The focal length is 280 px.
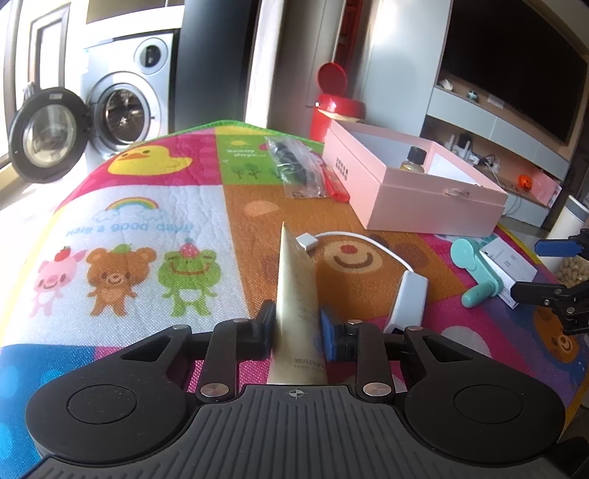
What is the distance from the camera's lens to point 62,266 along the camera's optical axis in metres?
0.157

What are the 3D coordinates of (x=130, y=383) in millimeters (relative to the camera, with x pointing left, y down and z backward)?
(42, 36, -55)

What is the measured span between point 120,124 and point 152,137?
0.949 ft

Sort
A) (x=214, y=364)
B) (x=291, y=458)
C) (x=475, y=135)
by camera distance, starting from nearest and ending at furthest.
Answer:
(x=291, y=458) < (x=214, y=364) < (x=475, y=135)

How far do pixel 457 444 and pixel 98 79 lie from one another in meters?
1.616

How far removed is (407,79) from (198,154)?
1540 millimetres

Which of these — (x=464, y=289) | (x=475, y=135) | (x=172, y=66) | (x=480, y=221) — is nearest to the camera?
(x=464, y=289)

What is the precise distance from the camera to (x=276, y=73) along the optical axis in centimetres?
109.5

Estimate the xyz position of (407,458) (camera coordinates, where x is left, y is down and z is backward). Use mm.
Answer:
(-21, 40, -37)

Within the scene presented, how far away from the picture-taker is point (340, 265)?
0.716 ft

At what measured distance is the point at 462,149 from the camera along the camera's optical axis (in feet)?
6.059

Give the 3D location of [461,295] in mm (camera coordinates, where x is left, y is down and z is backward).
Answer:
(-147, 46, -208)

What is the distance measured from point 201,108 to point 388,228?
3.783 ft

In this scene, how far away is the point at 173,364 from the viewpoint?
7.0cm

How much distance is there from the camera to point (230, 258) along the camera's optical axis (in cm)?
20.5

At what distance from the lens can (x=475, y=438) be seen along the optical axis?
37 millimetres

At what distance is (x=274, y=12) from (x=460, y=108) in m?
1.320

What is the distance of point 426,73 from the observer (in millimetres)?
1303

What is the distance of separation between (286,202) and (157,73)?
1173 millimetres

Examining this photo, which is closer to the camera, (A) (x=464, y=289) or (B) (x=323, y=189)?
(A) (x=464, y=289)

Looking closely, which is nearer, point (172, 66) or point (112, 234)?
point (112, 234)

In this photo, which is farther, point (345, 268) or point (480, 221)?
point (480, 221)

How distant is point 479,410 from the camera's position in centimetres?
4.4
